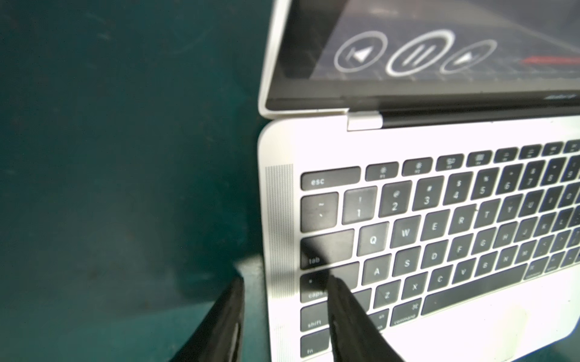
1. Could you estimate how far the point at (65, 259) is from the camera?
Roughly 7.3cm.
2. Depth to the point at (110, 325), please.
The point at (110, 325) sits about 8.5cm away.
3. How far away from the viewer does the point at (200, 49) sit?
About 6.4cm.
